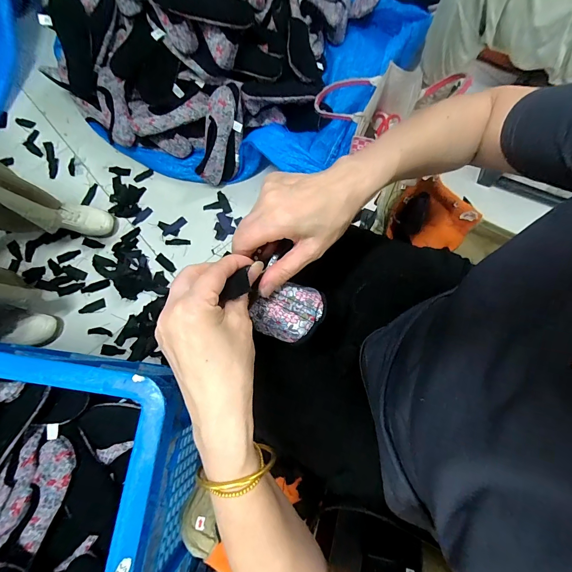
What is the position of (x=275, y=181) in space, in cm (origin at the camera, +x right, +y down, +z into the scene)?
(-0.9, -8.9, 27.0)

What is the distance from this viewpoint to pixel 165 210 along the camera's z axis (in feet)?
3.20

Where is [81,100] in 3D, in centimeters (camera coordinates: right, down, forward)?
(-67.2, -61.1, 103.7)

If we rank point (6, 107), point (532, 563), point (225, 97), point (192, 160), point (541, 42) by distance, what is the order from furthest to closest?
point (6, 107) > point (192, 160) > point (225, 97) > point (541, 42) > point (532, 563)

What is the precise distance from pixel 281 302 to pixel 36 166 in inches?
47.48

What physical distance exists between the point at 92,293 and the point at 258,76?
0.79 m

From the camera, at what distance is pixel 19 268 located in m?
0.94

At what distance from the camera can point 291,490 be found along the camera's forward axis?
1.472ft

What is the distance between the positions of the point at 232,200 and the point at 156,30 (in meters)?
0.49

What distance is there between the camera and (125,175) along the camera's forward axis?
102.3 centimetres

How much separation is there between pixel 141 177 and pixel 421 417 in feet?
3.47

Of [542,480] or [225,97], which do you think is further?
[225,97]

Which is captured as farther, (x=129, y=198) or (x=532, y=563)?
(x=129, y=198)

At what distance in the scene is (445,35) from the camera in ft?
2.49

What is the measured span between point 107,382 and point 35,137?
1213 mm

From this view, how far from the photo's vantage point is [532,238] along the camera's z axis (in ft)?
0.84

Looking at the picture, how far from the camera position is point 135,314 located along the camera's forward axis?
2.881 feet

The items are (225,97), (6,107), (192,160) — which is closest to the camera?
(225,97)

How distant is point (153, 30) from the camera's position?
870mm

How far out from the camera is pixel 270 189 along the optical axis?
26.4 cm

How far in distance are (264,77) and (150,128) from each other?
1.198ft

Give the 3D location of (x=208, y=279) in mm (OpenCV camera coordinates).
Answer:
(-54, -4, 220)

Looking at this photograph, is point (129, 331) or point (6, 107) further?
point (6, 107)
